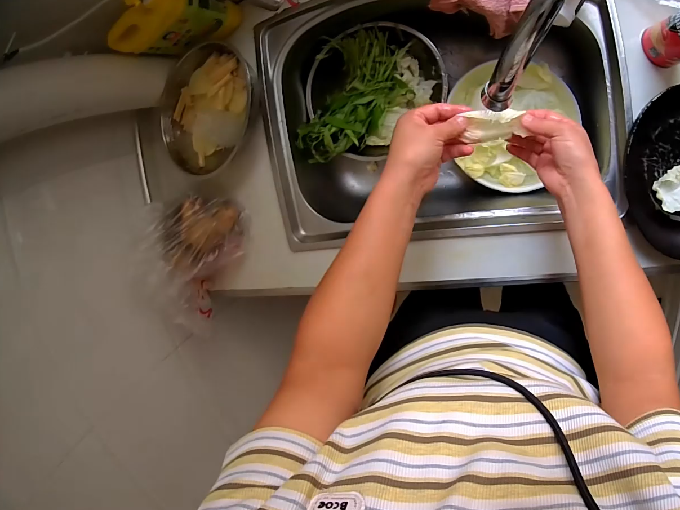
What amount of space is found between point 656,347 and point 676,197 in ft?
0.913

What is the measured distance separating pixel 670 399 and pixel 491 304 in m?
0.546

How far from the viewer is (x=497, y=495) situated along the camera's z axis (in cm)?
15.1

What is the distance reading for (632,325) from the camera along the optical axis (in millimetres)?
231

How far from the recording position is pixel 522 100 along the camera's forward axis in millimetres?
463

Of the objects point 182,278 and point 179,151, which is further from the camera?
point 179,151

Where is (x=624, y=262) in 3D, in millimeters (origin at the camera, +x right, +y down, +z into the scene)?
(268, 4, 247)

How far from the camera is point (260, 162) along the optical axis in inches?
23.76

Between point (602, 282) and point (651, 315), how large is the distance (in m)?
0.064

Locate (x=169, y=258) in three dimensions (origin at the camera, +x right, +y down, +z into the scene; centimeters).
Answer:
(-31.1, 0.2, 56.6)

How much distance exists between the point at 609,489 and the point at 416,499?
0.121 m

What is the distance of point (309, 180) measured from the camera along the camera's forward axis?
634 mm

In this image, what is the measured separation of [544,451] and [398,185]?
27.9 centimetres

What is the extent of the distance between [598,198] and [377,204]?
9.01 inches

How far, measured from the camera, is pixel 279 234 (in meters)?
0.641

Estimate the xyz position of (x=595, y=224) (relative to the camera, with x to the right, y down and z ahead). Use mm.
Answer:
(243, -34, 267)

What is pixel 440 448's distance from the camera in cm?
19.5

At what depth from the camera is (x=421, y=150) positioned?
34.0 cm

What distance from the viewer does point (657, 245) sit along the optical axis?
1.151 feet
